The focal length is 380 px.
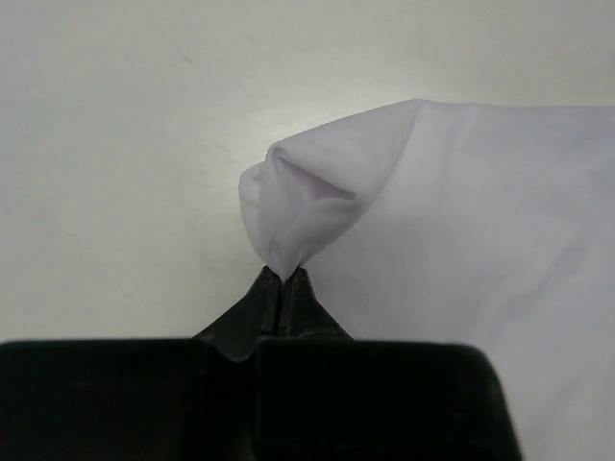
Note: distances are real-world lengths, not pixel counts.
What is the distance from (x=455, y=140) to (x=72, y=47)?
224 mm

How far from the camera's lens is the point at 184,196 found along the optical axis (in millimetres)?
218

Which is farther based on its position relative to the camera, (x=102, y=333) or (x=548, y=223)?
(x=102, y=333)

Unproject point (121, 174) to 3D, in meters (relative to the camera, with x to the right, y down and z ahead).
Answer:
(-0.105, -0.035, 0.221)

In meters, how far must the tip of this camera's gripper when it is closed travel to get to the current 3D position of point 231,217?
0.08

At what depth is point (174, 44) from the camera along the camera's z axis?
0.697 feet

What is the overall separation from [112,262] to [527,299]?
23.4 centimetres

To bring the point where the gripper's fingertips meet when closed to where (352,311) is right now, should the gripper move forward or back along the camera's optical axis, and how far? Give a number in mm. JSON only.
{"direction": "forward", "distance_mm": 56}

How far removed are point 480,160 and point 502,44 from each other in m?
0.06

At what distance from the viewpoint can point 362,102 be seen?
20.6 cm

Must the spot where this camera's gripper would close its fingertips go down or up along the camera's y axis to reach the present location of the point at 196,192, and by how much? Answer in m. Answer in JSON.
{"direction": "up", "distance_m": 0.041}

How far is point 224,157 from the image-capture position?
21.5cm

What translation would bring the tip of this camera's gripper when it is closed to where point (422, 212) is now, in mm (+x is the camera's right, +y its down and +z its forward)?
(70, -28, 49)

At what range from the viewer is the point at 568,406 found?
19.6 cm

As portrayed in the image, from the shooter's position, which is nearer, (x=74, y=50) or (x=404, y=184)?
(x=404, y=184)

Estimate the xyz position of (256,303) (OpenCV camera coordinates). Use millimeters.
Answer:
(-12, 19, 103)

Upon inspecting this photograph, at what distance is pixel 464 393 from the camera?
3.1 cm

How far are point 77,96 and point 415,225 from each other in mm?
208

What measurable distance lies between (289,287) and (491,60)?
0.17 meters

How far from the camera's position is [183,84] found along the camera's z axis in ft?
0.70

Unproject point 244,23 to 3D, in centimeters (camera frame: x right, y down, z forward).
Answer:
(-3.1, -11.7, 20.8)

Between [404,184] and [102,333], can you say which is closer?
[404,184]

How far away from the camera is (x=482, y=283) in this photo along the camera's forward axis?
0.20 m

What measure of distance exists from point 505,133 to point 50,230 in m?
0.27

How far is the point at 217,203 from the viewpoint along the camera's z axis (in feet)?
0.71
